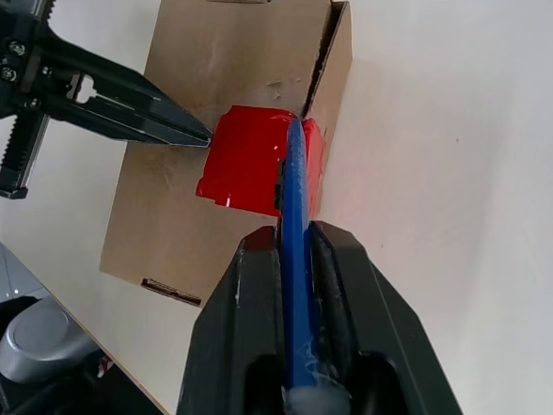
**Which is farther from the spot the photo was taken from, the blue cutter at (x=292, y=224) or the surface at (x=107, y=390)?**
the surface at (x=107, y=390)

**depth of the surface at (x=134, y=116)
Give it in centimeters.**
roughly 15.8 cm

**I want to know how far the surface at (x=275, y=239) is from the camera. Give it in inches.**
roughly 3.3 in

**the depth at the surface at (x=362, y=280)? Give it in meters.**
roughly 0.067 m

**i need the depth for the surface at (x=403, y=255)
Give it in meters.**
roughly 0.210 m

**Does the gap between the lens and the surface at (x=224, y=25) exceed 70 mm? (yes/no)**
yes

